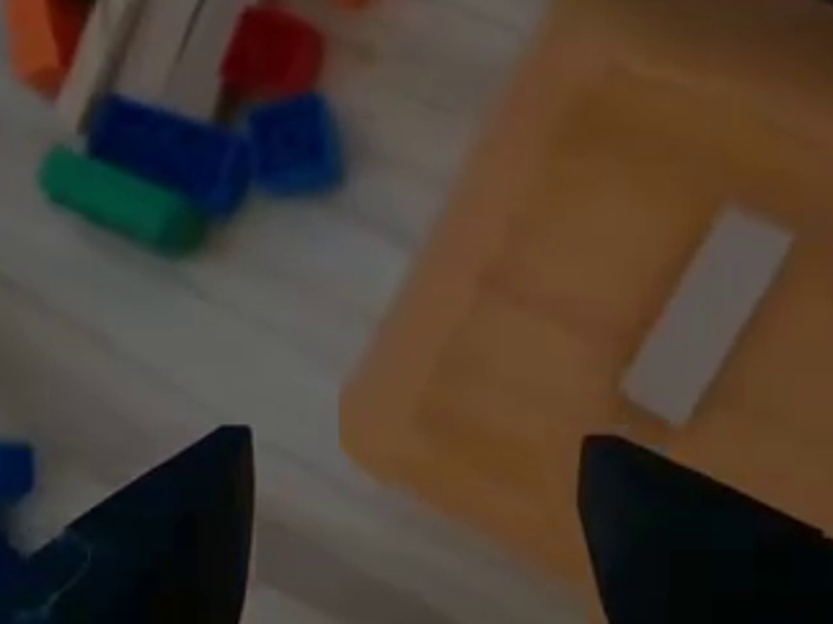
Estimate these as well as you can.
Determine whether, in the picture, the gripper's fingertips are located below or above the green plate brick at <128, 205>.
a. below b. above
a.

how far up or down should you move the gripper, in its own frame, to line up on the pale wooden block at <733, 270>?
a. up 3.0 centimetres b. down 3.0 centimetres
b.

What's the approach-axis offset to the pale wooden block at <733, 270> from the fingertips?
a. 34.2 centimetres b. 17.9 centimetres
b.

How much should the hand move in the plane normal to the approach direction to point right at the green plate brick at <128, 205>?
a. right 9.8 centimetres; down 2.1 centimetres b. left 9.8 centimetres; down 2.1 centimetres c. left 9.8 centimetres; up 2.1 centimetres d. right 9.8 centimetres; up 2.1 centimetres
b.

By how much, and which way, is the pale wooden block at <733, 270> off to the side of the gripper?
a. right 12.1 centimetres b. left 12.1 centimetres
a.

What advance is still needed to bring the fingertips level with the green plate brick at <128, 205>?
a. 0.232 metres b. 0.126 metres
a.

